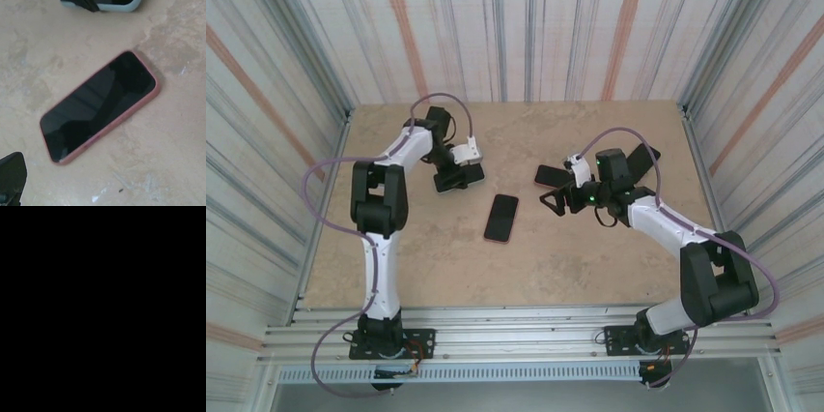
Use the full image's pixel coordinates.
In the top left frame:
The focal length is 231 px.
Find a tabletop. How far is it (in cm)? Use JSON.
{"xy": [201, 14], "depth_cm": 27.6}
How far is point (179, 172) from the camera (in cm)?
21.0
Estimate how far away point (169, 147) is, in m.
0.22
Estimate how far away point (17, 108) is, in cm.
32.4
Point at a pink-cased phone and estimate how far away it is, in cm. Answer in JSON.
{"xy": [98, 108], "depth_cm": 26.1}
